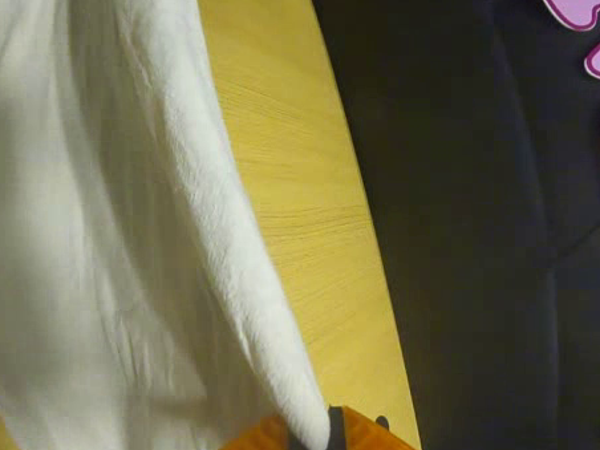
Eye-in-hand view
If I'm looking through this camera, how far away is point 394,17? Measure in centimetres. Digits only. 53.6
What's the depth to point 284,230? Measure in centimetres. Digits only. 40.3
Point 587,239 vs point 372,177: is the first one nearer the camera? Yes or no? yes
